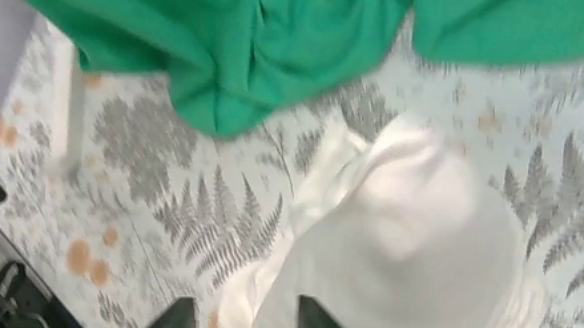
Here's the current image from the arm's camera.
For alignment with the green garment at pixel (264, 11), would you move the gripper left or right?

right

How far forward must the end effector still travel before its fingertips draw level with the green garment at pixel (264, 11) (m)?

about 0.319 m

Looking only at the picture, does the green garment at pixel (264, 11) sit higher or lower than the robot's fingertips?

higher

